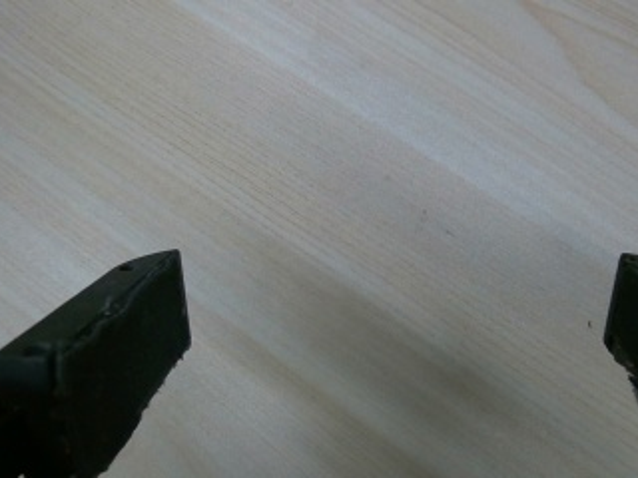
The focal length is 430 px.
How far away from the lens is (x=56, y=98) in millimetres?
163

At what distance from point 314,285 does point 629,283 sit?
0.284ft

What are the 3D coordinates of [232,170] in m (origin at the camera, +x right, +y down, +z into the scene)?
(-0.029, -0.023, 0.150)

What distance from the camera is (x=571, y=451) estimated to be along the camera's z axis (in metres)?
0.12

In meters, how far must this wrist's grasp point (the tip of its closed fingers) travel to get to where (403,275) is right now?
0.03

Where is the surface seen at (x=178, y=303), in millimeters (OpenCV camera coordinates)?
(-23, 10, 72)

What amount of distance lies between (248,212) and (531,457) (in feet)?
0.38

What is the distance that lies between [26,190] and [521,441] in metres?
0.18

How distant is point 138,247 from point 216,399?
0.06 metres

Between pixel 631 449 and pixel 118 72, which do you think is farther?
pixel 118 72

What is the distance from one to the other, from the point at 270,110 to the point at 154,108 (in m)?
0.04

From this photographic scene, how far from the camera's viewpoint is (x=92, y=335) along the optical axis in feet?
0.18

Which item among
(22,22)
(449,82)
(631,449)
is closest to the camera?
(631,449)

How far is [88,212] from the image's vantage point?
15.3cm

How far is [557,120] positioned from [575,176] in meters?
0.02

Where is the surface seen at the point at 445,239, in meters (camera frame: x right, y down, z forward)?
(0.041, 0.000, 0.137)

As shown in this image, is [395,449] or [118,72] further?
[118,72]

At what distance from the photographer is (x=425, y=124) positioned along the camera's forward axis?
0.15 m

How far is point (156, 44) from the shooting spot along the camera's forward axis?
0.535 ft

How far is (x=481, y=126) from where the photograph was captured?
0.14m

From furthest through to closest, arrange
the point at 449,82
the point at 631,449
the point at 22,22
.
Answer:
the point at 22,22, the point at 449,82, the point at 631,449

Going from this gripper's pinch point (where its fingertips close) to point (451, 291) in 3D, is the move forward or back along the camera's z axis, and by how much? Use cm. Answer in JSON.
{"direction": "forward", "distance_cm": 2.3}

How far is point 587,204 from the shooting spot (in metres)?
0.13

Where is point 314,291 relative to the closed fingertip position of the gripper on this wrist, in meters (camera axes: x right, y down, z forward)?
(-0.020, 0.010, 0.028)

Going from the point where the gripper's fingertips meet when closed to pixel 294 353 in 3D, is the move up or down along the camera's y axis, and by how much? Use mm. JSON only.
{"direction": "down", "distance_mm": 29}

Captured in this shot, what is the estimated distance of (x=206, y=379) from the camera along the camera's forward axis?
0.452 ft
